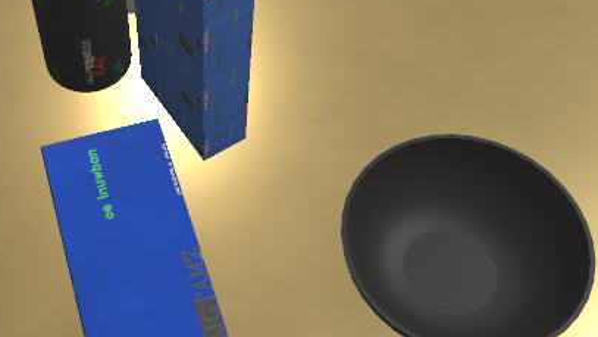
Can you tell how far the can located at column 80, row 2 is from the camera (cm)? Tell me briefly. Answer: Somewhere near 61.5 centimeters.
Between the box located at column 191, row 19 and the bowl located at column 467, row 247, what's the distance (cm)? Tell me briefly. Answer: Somewhere around 24.2 centimeters.
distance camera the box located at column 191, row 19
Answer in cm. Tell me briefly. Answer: Roughly 56.5 centimeters from the viewpoint.
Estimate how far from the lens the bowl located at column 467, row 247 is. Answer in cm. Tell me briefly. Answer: Depth: 65.9 centimeters.
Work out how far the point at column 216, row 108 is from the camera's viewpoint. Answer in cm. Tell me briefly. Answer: Close to 63.5 centimeters.
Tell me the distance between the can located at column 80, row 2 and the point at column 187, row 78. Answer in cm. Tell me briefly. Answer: Looks like 8.7 centimeters.
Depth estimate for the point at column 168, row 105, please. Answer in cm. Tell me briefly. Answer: Somewhere near 68.9 centimeters.
